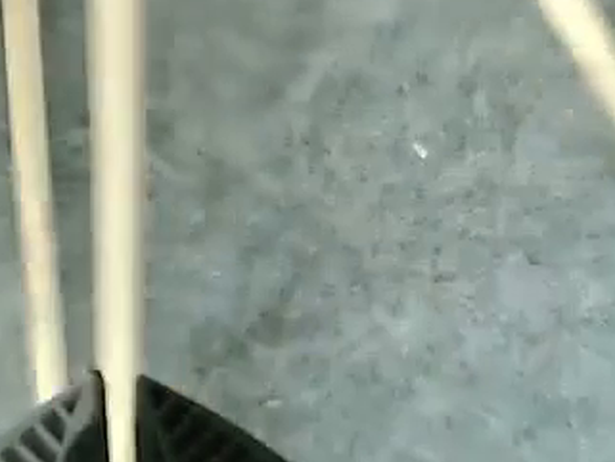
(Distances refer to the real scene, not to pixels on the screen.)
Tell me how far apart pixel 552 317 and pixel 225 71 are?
0.238 ft

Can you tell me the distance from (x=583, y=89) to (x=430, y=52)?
0.085ft

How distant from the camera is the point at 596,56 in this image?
0.15 meters

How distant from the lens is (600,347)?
16.2cm

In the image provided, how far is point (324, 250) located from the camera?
0.513 feet

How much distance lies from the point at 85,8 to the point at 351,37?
0.04m

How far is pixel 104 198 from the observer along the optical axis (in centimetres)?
15.2

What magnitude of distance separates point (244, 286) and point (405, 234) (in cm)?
3.0

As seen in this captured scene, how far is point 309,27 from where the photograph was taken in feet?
0.48

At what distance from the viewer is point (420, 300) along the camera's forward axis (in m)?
0.16

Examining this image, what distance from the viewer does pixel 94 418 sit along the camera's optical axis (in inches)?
4.66

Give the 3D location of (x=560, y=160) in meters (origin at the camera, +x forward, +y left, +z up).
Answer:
(0.155, -0.042, 0.012)

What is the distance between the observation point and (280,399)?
16.2 centimetres

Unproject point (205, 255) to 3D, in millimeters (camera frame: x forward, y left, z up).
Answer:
(156, 18, -4)

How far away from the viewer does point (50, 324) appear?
0.15 metres

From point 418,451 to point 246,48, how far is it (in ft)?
0.27

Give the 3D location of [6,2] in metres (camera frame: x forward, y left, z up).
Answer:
(0.144, 0.050, 0.038)
